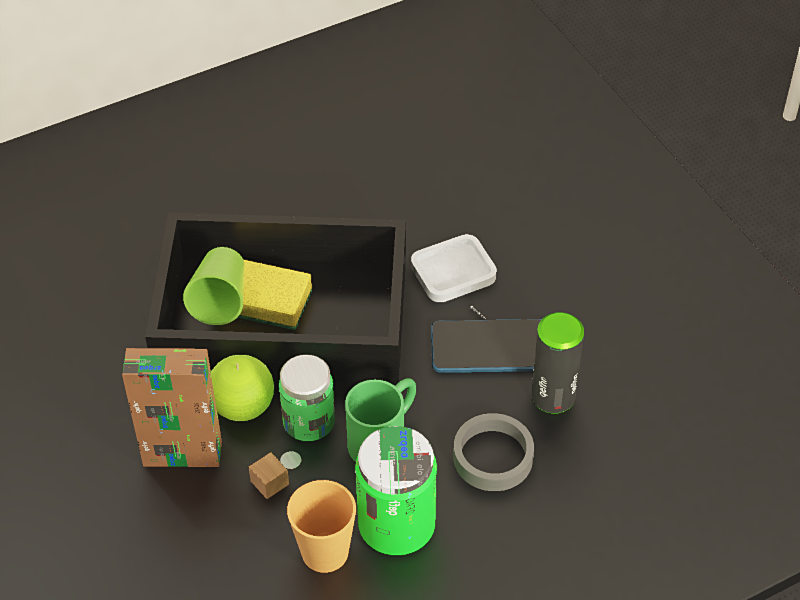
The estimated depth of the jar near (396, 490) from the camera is 1.69 m.
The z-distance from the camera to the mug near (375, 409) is 1.88 m.
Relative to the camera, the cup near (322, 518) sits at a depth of 1.79 m.
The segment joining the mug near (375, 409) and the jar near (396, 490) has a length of 0.21 m.
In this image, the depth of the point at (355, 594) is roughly 1.76 m.
